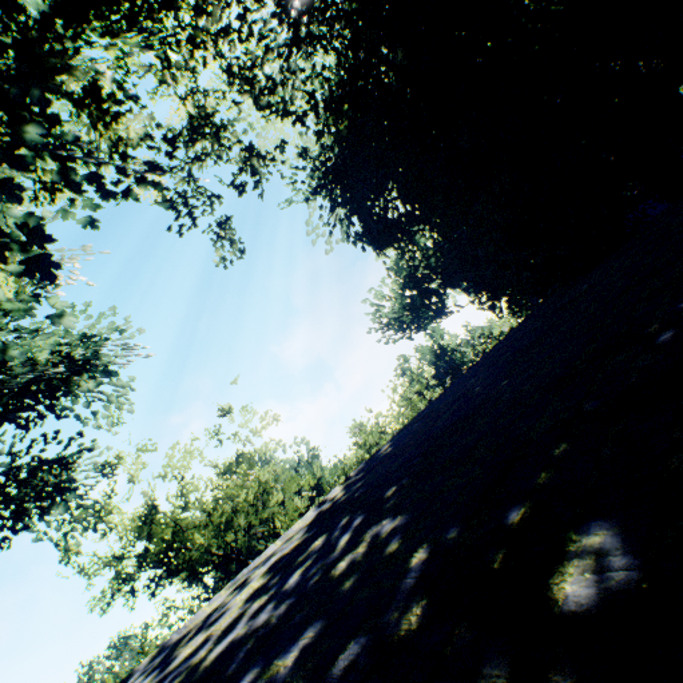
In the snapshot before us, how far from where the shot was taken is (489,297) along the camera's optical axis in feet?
74.4

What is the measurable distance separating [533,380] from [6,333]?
58.5 feet

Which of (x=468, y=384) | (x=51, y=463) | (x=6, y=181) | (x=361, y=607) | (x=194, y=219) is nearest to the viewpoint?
(x=361, y=607)

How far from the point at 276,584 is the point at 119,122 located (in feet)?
23.0

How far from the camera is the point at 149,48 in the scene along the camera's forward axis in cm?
706

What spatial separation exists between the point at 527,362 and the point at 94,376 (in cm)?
2160

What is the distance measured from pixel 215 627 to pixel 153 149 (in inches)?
336

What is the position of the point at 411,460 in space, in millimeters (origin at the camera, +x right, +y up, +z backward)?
(848, -1433, -5199)

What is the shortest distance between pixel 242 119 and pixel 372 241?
7516mm

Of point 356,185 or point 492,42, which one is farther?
point 356,185

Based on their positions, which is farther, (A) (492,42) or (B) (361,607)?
(A) (492,42)

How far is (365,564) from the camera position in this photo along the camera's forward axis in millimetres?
3048

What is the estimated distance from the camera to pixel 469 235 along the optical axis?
1585 cm

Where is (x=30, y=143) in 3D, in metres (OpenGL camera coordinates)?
(-3.25, 2.07, -4.40)

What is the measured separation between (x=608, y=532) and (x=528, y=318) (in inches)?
444

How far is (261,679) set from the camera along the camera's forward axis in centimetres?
247

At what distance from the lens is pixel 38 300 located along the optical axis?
6149 mm

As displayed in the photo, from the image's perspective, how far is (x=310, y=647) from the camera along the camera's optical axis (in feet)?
7.98

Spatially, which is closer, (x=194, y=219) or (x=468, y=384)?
(x=194, y=219)

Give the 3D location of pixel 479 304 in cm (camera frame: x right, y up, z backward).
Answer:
(781, 214, -2425)

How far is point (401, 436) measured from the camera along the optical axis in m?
7.43

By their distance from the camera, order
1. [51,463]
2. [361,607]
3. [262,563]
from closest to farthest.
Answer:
[361,607] → [262,563] → [51,463]

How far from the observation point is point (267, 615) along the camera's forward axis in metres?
3.41
